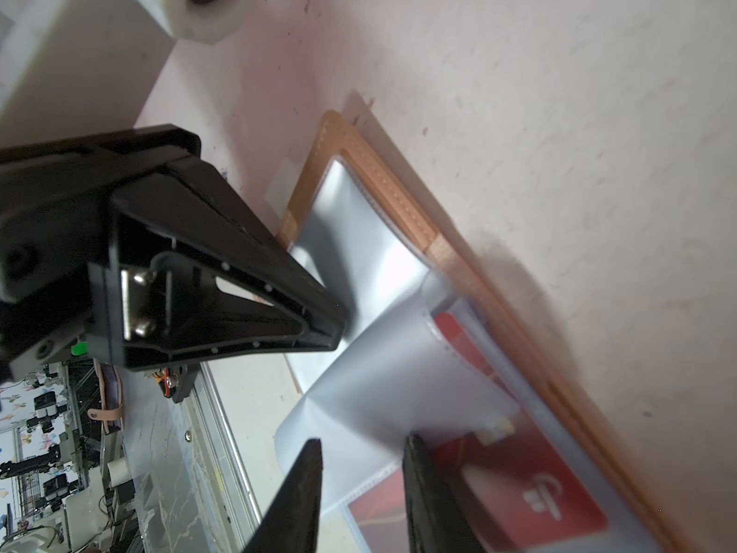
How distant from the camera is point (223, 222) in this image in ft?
0.34

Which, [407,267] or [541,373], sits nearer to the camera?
[541,373]

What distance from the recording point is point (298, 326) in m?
0.12

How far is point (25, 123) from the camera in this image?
79 mm

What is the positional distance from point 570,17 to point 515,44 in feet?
0.03

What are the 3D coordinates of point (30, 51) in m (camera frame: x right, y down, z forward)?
(-0.075, -0.047, 0.067)

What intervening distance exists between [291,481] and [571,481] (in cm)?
6.6

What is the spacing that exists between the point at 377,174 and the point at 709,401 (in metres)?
0.09

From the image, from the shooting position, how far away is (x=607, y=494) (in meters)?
0.07

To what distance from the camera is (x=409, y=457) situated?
0.09 meters

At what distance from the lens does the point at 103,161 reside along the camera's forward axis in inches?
3.56

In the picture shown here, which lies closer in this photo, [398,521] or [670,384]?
[670,384]

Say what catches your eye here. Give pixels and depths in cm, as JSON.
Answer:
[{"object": "dark red card", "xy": [538, 486], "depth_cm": 7.7}]

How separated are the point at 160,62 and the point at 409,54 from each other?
8.1 centimetres

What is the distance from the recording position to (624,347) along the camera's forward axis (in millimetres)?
66

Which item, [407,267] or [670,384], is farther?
[407,267]

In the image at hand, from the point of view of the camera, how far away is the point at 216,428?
246 mm

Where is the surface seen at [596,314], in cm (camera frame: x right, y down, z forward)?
(5.0, 0.8, 6.9)
